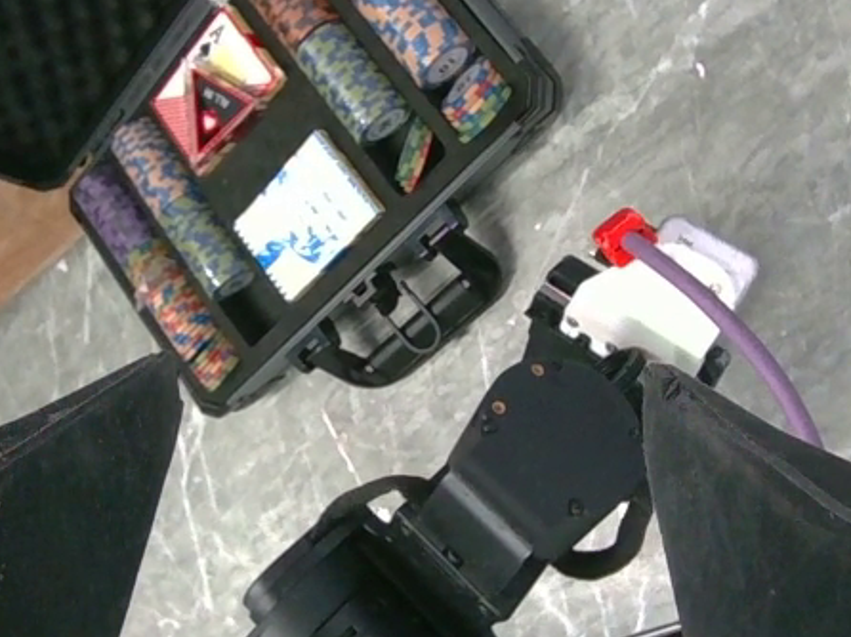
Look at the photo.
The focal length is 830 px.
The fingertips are 35.4 cm off the table.
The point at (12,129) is 8.1 cm above the table.
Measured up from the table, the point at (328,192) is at 6.0 cm.
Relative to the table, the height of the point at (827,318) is 0.0 cm.
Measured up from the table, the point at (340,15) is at 5.0 cm.
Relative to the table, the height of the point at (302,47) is 6.7 cm.
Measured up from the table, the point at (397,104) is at 5.5 cm.
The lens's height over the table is 48.2 cm.
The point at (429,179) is 5.2 cm above the table.
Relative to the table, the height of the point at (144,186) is 6.6 cm.
